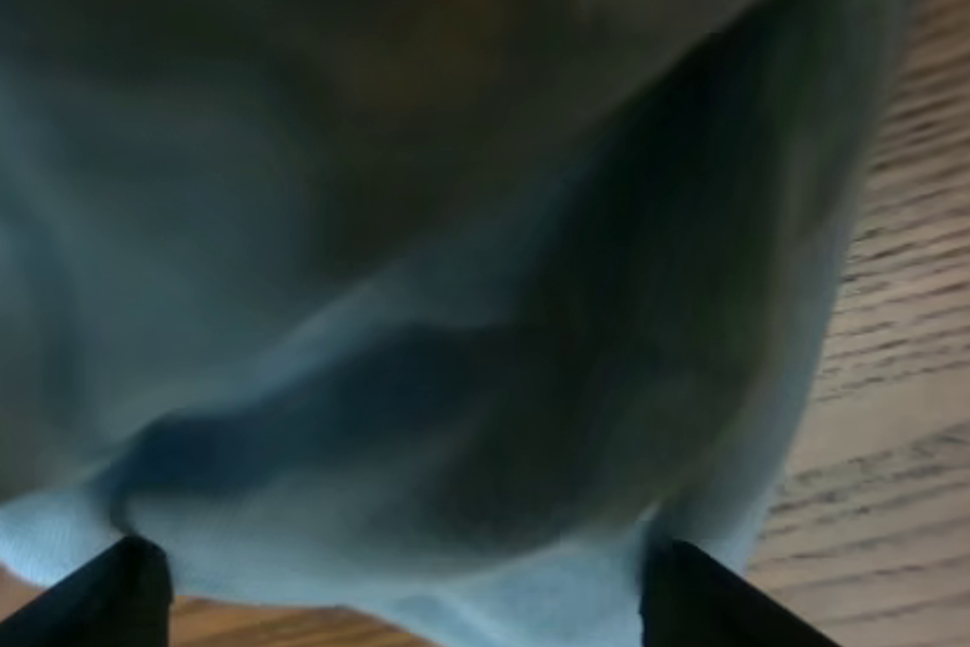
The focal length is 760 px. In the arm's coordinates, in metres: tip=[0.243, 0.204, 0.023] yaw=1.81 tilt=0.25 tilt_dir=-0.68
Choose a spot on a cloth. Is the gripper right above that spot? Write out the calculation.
Cloth: pixel (256, 223)
Where the gripper would land: (438, 433)
Error right in the image ≈ -0.027 m
Error up in the image ≈ 0.033 m
Image right, in the arm's axes = (cos(yaw), sin(yaw)) = (cos(1.81), sin(1.81)) = (-0.237, 0.972)
Image up, in the arm's axes = (-sin(yaw), cos(yaw)) = (-0.972, -0.237)
Move = error right × image right + error up × image up = -0.027 × (-0.237, 0.972) + 0.033 × (-0.972, -0.237) = (-0.026, -0.034) m
New position = tip + move = (0.243, 0.204) + (-0.026, -0.034) = (0.217, 0.170) m
Length of the move = √((-0.026)² + (-0.034)²) = 0.043 m
Lined up (within 0.02 m)? 0.043 ≥ 0.02, so no
